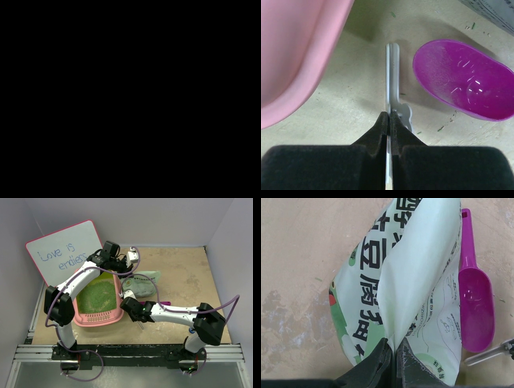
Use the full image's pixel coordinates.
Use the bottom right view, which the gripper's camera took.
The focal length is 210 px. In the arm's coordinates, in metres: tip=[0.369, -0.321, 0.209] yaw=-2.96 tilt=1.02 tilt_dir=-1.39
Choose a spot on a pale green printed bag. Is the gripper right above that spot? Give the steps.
Pale green printed bag: at (417, 285)
Going straight down, the gripper lands at: (399, 346)
Error right in the image ~ 0.014 m
Error up in the image ~ 0.035 m
Image right, in the arm's axes = (cos(yaw), sin(yaw)) = (cos(-2.96), sin(-2.96)) = (-0.984, -0.181)
Image up, in the arm's axes = (-sin(yaw), cos(yaw)) = (0.181, -0.984)
Move = error right * image right + error up * image up = 0.014 * (-0.984, -0.181) + 0.035 * (0.181, -0.984) = (-0.007, -0.037) m
New position = tip + move = (0.369, -0.321) + (-0.007, -0.037) = (0.362, -0.358) m
Distance to move = sqrt((-0.007)**2 + (-0.037)**2) = 0.038 m
Lined up (within 0.02 m)? 0.038 >= 0.02, so no
